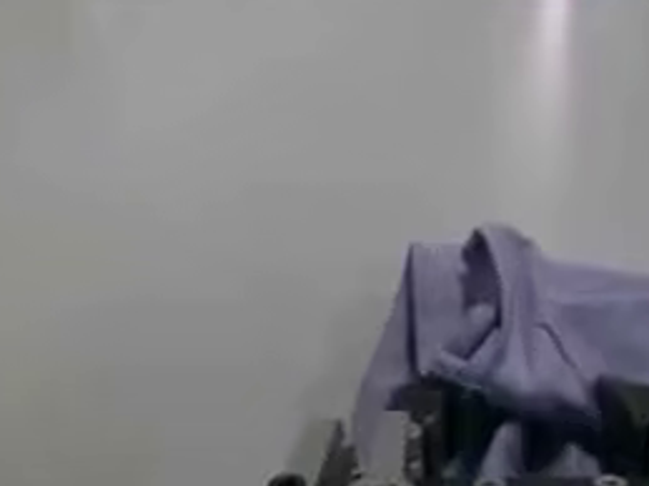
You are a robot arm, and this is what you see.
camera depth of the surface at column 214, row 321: 0.280 m
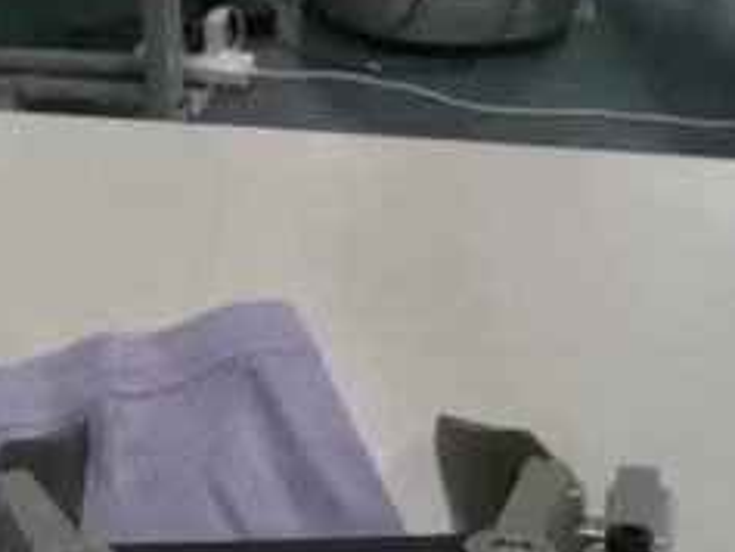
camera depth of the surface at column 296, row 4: 2.201 m
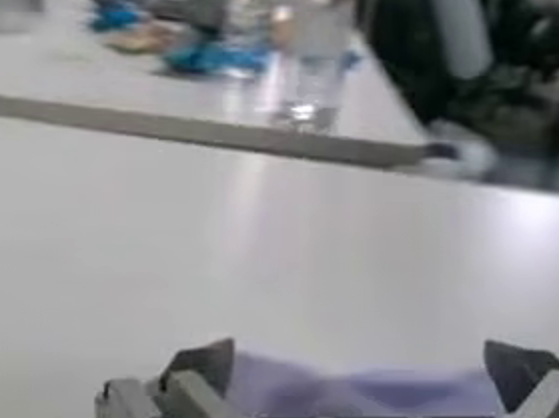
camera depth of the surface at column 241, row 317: 0.370 m
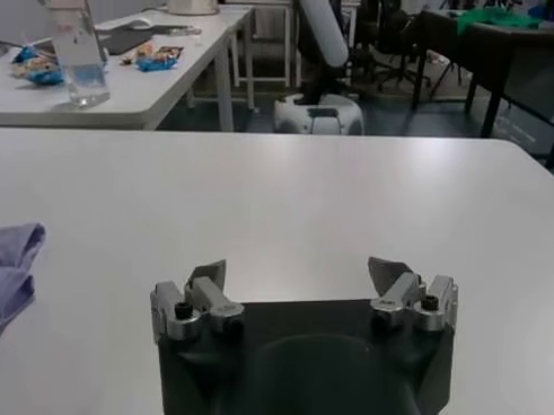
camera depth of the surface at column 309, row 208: 0.412 m
